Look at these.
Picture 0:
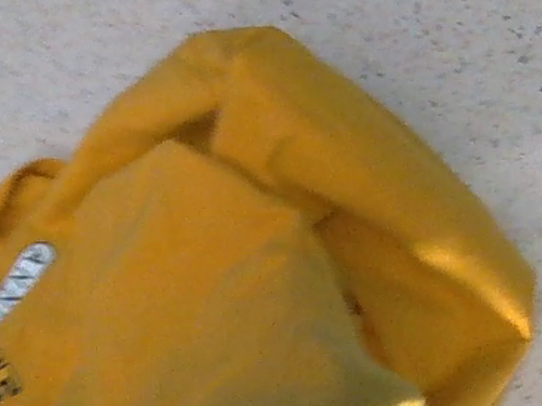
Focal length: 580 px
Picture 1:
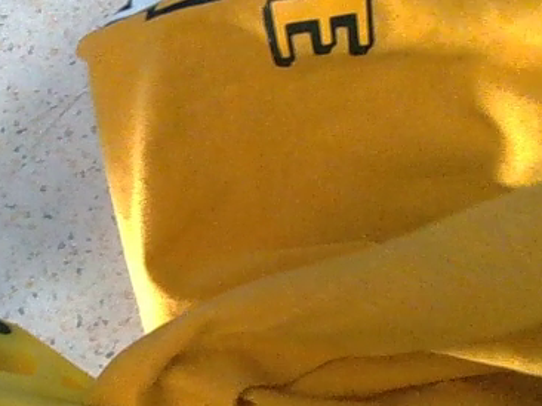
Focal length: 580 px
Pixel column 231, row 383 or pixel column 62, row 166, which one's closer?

pixel column 231, row 383

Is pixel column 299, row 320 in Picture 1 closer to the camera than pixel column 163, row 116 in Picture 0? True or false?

true

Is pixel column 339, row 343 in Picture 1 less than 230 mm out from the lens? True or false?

true

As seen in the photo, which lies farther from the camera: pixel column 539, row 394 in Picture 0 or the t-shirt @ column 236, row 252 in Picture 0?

pixel column 539, row 394 in Picture 0

